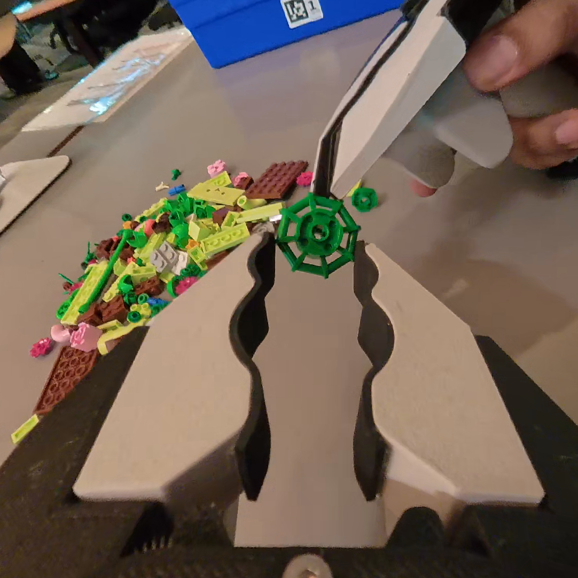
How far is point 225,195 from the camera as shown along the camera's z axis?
32.0cm

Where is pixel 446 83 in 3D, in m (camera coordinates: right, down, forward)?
(0.057, -0.074, 0.151)

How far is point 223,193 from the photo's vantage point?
0.324 metres

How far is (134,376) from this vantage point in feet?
0.279

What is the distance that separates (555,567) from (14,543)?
0.233 ft

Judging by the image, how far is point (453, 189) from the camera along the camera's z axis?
0.819ft

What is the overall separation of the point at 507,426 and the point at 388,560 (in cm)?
3.4

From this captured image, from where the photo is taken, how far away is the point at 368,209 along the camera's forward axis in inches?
10.44

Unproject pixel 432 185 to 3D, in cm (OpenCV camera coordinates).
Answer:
(6.5, -4.7, 19.0)

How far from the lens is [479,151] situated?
0.517 ft

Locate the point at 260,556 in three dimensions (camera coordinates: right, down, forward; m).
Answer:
(-0.003, 0.033, 0.053)

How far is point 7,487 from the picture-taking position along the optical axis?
0.218 ft

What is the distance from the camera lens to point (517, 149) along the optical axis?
192mm

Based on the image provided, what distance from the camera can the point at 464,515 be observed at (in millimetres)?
61
